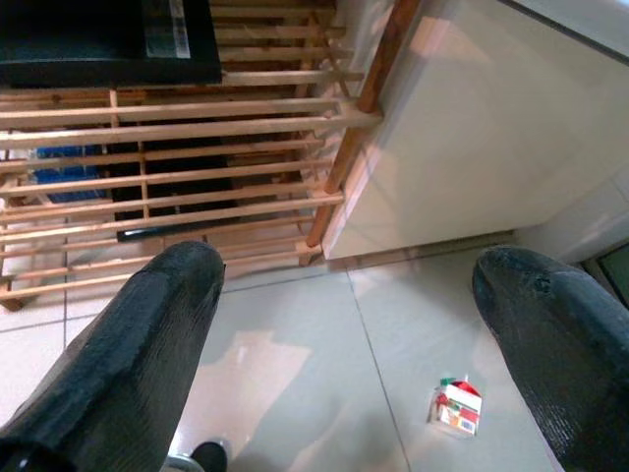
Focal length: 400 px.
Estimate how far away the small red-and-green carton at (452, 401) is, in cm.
75.2
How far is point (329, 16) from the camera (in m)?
0.562
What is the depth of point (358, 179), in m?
0.574
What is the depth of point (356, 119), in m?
0.470
